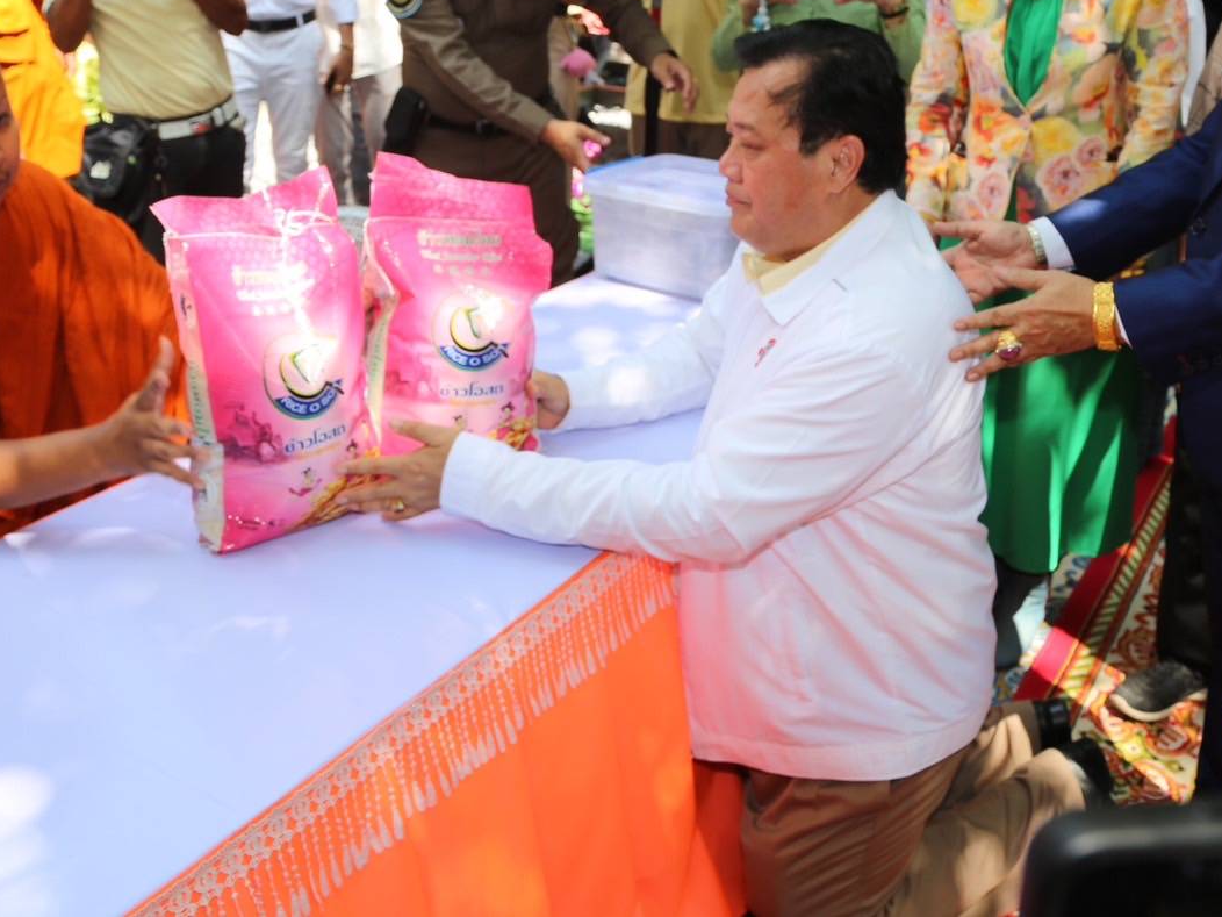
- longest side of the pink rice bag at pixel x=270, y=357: 0.38 metres.
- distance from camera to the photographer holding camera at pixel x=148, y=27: 3.76 metres.
